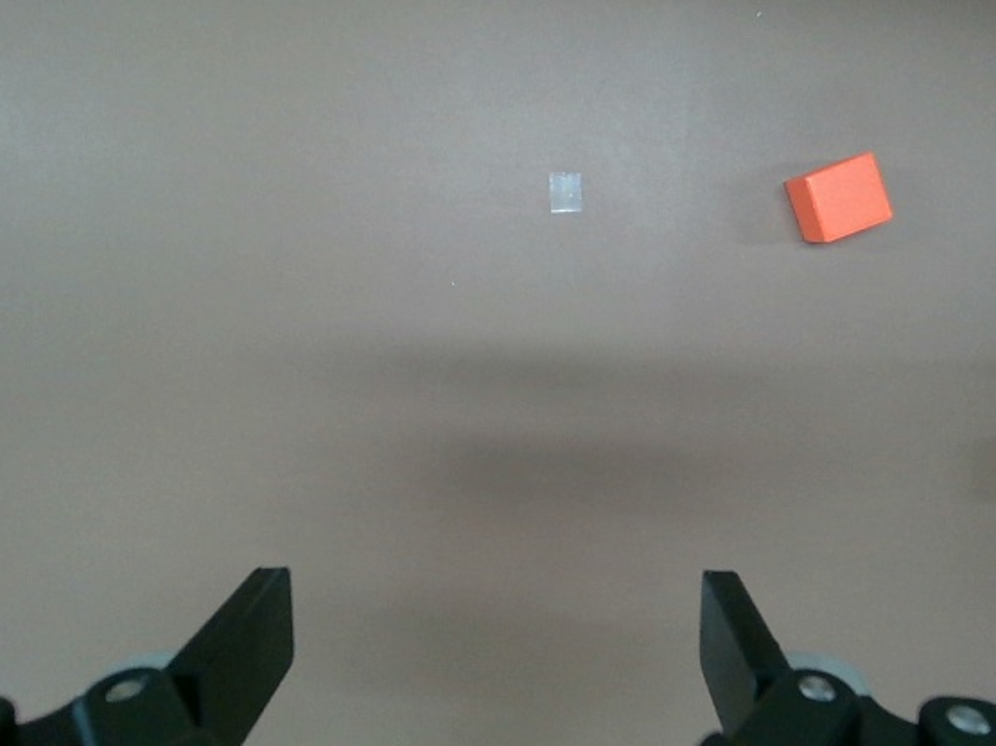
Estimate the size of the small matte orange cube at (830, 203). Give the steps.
Real size ≈ 6.2 cm
Edge pixels: (795, 215), (883, 185)
Size in the image = √((883 − 795)² + (215 − 185)²) = 93 px
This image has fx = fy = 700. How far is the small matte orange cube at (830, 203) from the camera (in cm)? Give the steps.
Distance from the camera = focal length × real size / size in the image = 700 × 6.2 / 93 = 46.7 cm
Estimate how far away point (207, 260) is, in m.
0.559
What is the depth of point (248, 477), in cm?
57.9
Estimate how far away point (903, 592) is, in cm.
56.2
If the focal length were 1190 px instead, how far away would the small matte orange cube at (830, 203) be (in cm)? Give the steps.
Distance from the camera = focal length × real size / size in the image = 1190 × 6.2 / 93 = 79.3 cm
